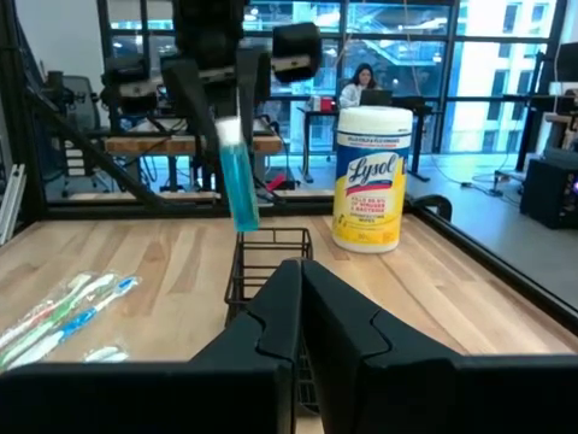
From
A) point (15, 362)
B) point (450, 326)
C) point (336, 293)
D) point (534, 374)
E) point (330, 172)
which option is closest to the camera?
point (534, 374)

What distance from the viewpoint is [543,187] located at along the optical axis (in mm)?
3070

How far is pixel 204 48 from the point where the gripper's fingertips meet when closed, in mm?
280

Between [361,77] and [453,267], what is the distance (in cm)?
375.0

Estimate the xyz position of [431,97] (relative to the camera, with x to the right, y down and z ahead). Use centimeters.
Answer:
(166.4, -140.4, 467.4)

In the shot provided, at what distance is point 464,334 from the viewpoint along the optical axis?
0.425 meters

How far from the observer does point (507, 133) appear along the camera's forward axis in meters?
4.845

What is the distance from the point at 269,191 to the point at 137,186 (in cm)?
25.1

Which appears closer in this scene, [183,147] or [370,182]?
[370,182]

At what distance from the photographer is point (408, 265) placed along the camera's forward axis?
570 mm

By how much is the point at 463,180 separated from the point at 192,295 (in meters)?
4.150

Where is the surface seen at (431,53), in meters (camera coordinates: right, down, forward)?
(1.613, -1.851, 4.515)

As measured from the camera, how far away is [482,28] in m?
4.505

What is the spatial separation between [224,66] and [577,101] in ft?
13.591

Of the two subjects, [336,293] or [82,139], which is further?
[82,139]

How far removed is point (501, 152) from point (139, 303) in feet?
17.583

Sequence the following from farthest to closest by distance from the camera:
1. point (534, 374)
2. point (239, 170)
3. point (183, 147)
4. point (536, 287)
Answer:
point (183, 147) > point (536, 287) > point (239, 170) > point (534, 374)

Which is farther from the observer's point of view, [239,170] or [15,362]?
[15,362]

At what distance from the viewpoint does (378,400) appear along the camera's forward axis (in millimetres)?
58

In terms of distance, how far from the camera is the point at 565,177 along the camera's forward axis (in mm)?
2874

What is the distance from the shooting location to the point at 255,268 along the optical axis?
0.542 meters

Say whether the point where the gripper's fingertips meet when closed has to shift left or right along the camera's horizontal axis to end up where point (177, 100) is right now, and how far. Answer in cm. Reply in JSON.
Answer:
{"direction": "left", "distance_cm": 9.9}

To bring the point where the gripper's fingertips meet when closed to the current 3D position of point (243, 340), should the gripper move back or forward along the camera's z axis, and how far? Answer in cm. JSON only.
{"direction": "back", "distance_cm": 4.6}

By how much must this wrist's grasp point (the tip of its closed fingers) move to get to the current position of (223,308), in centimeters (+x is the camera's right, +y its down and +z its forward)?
(-8.2, 8.8, 34.5)

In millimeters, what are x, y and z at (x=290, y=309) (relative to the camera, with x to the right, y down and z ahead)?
(0, 18, 76)

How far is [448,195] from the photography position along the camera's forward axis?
3684mm

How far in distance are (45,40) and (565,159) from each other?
4.335 meters
